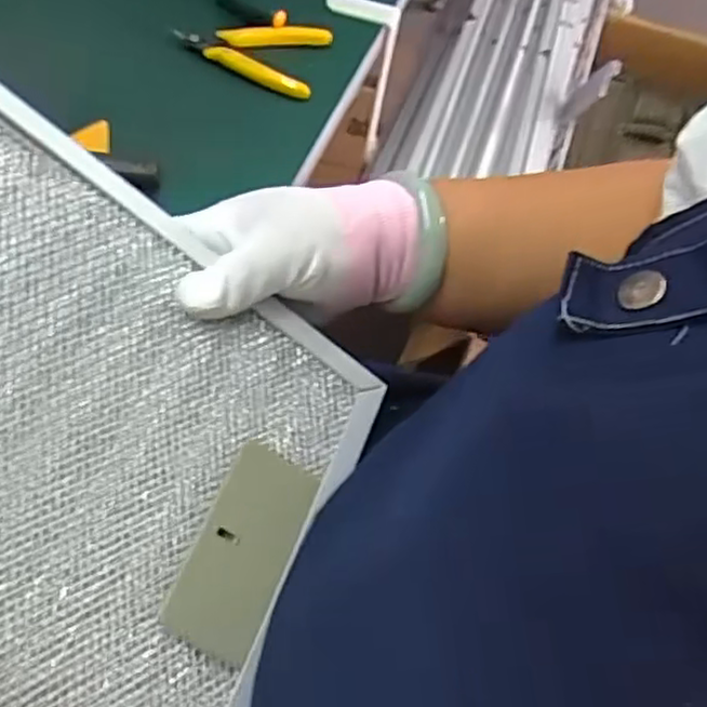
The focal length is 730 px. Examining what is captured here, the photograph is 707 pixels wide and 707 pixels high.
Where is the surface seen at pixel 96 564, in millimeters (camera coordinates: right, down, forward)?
(-101, 82, 270)

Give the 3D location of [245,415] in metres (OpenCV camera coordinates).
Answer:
(-0.050, 0.028, 0.323)

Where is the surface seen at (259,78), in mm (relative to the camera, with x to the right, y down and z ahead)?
(-77, -212, 566)

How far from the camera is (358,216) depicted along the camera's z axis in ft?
1.130

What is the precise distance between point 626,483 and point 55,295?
0.220 m

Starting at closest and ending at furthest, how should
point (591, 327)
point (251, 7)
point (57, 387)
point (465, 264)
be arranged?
point (591, 327)
point (57, 387)
point (465, 264)
point (251, 7)

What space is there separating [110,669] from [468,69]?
2.382 feet

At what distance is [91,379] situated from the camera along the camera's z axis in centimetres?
29.4

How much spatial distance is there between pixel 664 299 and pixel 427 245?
14.6cm

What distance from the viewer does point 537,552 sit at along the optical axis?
0.701ft

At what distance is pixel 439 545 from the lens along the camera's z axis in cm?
23.8

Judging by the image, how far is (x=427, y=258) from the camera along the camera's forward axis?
377mm

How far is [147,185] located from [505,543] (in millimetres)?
363

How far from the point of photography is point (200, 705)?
27.5 centimetres

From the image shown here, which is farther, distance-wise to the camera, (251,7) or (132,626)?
(251,7)

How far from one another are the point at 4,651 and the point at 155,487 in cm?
8.3

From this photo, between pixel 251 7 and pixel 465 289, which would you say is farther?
pixel 251 7

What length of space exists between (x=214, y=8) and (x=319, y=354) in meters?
0.401

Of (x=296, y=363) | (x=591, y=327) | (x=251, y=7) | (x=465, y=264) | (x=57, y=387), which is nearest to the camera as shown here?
(x=591, y=327)

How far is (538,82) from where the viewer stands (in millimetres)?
825

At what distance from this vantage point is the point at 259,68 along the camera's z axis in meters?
0.566

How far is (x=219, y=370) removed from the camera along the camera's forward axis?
1.058ft

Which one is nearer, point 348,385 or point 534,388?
point 534,388
